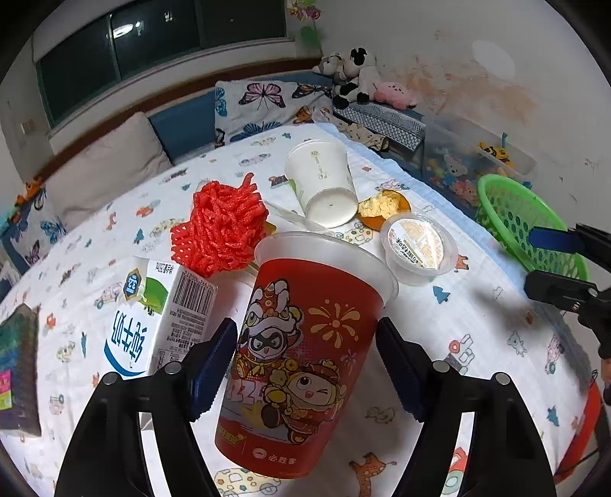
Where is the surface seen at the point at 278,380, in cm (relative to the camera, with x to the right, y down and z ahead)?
(-1.1, 4.9, 8.7)

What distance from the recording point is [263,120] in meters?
0.902

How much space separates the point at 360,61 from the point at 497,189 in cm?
103.1

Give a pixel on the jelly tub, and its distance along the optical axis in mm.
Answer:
(420, 245), 183 mm

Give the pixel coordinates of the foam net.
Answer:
(222, 226)

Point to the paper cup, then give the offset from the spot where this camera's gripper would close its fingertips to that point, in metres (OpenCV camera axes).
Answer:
(325, 180), offset (0.018, -0.107, 0.074)

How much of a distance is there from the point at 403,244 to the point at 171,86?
172.8 cm

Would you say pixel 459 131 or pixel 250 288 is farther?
pixel 459 131

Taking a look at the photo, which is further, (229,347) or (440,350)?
(440,350)

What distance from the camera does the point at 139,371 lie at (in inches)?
3.84

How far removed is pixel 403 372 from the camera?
0.079 m

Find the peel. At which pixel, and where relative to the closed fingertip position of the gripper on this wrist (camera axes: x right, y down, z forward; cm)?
(386, 207), offset (8.2, -8.8, 9.4)

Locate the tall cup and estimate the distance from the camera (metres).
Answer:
(306, 344), 0.092 metres

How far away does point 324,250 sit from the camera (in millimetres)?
106

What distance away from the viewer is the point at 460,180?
0.654 meters

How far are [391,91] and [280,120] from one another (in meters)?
0.559

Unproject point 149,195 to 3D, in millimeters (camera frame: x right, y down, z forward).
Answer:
(-259, -108, 321)

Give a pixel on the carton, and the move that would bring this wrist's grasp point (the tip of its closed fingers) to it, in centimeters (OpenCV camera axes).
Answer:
(153, 317), offset (-8.5, -0.3, -2.1)

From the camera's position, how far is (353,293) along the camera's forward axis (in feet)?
0.337

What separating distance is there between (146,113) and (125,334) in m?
1.330

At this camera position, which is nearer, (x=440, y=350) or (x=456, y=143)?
(x=440, y=350)

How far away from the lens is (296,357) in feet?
0.296

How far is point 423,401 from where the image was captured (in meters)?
0.061
